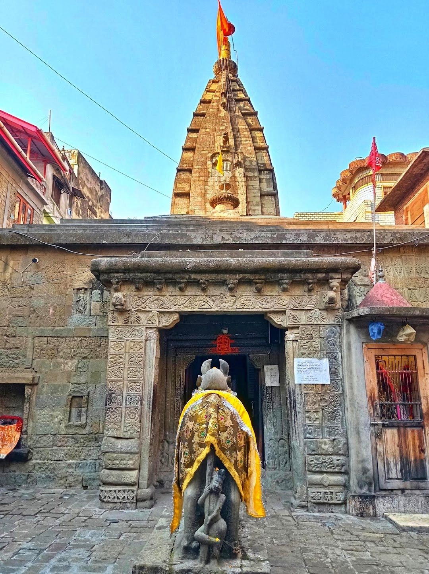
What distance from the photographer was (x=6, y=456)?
6750 mm

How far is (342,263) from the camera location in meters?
6.24

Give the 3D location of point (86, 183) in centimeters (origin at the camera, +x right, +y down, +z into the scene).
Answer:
(-841, -679, 2600)

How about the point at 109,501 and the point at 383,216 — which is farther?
the point at 383,216

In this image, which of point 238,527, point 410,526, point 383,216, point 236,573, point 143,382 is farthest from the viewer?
point 383,216

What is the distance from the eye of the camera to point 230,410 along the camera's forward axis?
4.03 m

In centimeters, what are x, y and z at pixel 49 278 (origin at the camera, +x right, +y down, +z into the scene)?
(-320, -16, 767)

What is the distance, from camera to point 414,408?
6133 mm

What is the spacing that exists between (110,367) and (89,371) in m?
1.17

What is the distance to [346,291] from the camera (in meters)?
7.12

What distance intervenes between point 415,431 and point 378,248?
3405 millimetres

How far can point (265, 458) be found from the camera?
7.52m

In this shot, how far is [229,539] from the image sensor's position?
3811 millimetres

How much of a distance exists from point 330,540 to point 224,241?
202 inches

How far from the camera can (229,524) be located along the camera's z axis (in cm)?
383

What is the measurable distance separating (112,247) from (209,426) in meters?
4.94

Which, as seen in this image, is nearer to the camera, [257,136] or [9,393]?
[9,393]

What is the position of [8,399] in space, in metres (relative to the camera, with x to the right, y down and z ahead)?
(-3.80, 2.07, 7.30)

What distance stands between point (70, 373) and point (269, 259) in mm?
4154

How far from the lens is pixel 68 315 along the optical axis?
7.49 metres

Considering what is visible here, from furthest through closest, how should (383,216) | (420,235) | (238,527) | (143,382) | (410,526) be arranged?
(383,216)
(420,235)
(143,382)
(410,526)
(238,527)

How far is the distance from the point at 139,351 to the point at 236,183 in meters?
11.8

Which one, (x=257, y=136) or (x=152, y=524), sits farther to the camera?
(x=257, y=136)
